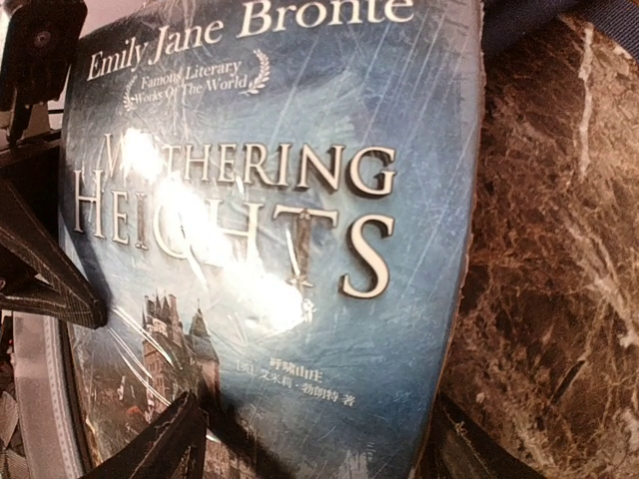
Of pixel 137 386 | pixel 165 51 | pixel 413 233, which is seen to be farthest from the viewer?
pixel 137 386

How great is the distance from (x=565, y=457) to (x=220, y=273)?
0.405 ft

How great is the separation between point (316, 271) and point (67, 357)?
15.33 inches

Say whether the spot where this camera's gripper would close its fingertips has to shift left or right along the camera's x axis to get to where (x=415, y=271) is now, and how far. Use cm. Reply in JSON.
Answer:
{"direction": "right", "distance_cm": 2.0}

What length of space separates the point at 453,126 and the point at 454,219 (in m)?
0.018

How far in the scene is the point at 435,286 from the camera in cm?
6.4

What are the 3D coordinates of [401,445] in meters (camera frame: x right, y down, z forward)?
(0.022, 0.049, 0.070)

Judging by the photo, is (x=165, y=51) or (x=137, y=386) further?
(x=137, y=386)

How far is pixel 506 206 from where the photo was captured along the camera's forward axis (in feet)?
0.339

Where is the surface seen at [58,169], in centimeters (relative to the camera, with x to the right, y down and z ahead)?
(-11.7, -3.3, 12.7)

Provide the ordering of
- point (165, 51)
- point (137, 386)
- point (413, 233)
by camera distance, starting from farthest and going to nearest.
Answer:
1. point (137, 386)
2. point (165, 51)
3. point (413, 233)

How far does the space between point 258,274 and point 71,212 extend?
90 mm

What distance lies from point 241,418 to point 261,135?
0.076m

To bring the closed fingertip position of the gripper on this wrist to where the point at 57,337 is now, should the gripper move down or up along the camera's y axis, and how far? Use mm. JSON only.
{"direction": "down", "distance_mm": 70}

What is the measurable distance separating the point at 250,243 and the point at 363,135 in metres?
0.036

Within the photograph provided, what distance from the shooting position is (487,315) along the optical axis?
3.98 inches

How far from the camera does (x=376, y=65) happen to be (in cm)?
6.3

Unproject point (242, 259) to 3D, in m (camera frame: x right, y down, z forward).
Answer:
(-0.016, 0.005, 0.081)

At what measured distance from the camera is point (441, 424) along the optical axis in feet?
0.251

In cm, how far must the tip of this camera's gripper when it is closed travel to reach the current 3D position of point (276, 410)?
1.6

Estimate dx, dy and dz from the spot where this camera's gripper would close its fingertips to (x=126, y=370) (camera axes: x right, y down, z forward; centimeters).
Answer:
(-6.9, -0.3, 1.5)

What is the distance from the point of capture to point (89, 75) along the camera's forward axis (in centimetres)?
10.2

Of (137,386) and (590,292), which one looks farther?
(137,386)

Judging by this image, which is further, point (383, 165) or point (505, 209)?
point (505, 209)

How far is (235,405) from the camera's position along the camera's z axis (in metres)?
0.088

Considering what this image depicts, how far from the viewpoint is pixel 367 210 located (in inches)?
2.65

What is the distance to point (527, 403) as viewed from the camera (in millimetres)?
87
